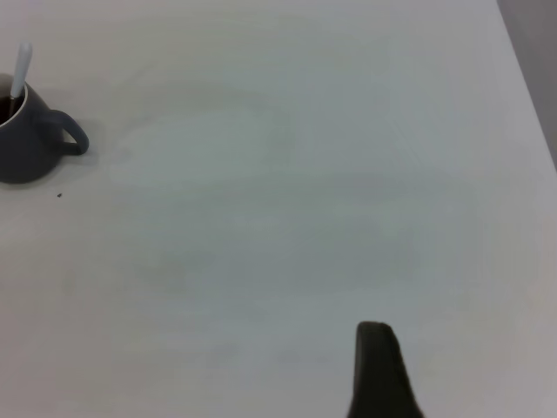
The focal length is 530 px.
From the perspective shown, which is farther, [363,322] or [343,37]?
[343,37]

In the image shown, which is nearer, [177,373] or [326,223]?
[177,373]

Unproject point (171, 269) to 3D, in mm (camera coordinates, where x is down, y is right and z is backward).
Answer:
(54, -99, -509)

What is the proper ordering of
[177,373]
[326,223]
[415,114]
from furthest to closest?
[415,114], [326,223], [177,373]

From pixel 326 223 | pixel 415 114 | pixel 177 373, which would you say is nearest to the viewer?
pixel 177 373

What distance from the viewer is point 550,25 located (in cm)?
68.2

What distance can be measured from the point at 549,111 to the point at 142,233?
47.7 centimetres

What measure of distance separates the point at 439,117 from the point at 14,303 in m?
0.475

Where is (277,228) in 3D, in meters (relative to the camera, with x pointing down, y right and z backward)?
(0.015, 0.003, -0.529)

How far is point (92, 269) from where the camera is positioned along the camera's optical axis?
512 millimetres

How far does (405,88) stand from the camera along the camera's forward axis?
2.019ft

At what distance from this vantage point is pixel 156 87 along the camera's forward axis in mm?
624

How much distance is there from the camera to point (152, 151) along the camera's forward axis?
1.900ft

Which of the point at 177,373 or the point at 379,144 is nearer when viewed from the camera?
the point at 177,373

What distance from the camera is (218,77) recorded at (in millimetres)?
631

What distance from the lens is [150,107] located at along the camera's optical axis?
60.9 centimetres

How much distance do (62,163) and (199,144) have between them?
148mm

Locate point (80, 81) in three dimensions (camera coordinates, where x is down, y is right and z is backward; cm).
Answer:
(-15.6, -22.9, -63.2)

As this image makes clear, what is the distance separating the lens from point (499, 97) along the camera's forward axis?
606 mm

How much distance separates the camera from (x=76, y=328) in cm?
48.3

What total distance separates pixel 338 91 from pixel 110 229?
0.297m

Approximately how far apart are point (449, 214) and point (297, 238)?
0.155 meters

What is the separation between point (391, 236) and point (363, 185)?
0.211ft
